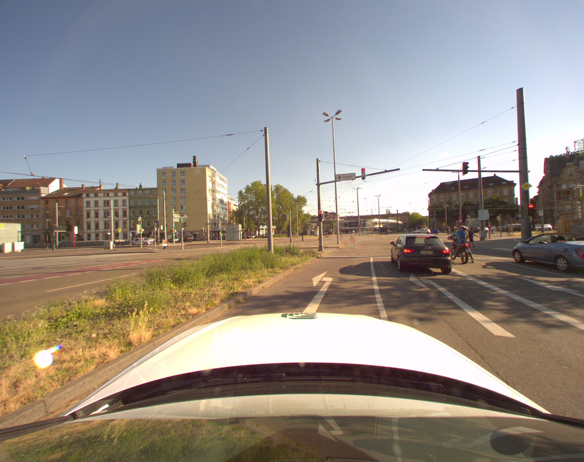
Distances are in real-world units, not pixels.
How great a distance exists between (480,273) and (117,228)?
87437mm

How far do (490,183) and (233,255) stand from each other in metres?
103

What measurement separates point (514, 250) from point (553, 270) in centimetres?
262

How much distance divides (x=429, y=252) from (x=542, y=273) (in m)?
4.04

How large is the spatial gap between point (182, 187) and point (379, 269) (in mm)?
72132

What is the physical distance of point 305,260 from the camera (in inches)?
415

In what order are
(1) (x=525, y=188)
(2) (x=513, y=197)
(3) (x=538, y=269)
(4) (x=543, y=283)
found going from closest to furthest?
(4) (x=543, y=283)
(3) (x=538, y=269)
(1) (x=525, y=188)
(2) (x=513, y=197)

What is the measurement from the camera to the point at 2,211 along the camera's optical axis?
225 feet

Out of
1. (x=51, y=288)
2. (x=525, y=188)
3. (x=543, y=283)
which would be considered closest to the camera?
(x=543, y=283)

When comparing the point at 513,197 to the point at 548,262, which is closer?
the point at 548,262

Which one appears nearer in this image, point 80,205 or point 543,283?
point 543,283

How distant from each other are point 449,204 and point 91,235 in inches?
4620

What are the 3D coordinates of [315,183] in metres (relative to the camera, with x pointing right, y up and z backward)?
(1.59, 3.59, -17.38)

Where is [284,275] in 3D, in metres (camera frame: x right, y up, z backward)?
(-0.42, -1.56, -7.54)

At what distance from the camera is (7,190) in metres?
70.5

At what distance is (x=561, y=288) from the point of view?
18.3 ft

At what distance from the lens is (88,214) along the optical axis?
68.5m

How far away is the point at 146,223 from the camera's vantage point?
68267mm

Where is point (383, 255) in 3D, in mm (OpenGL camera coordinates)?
(5481, -1590, -13748)

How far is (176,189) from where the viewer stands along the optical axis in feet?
223

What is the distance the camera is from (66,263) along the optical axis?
15440mm

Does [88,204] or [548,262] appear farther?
[88,204]

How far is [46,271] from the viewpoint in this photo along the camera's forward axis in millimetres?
11233
